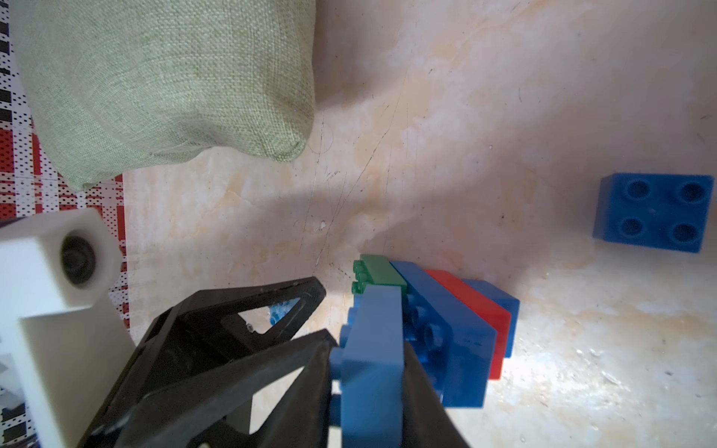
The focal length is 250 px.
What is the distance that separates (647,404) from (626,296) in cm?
5.3

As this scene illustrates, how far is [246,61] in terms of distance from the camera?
0.422 ft

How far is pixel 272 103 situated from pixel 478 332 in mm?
137

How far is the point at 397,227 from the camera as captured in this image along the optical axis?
20.1 centimetres

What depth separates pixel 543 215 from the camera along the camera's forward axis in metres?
0.153

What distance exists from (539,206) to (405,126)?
105mm

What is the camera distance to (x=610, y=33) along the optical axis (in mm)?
137

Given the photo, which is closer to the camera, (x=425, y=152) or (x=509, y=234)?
(x=509, y=234)

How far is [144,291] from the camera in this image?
0.446 metres

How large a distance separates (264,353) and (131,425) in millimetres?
46

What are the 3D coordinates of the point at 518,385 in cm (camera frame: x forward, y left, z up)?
(16.0, -10.1, -9.8)

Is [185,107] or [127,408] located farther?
[185,107]

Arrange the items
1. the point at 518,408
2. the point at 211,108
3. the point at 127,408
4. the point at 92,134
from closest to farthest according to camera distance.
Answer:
1. the point at 127,408
2. the point at 211,108
3. the point at 518,408
4. the point at 92,134

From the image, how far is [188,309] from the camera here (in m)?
0.146

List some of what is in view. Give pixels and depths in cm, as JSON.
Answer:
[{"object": "heart", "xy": [445, 329], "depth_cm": 10.1}, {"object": "loose dark blue square brick", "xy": [655, 211], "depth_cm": 11.5}]

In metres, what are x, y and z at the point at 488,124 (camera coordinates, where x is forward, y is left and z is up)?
(0.168, -0.085, 0.060)

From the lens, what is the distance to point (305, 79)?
0.470 feet

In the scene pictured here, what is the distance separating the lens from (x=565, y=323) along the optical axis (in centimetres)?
14.8
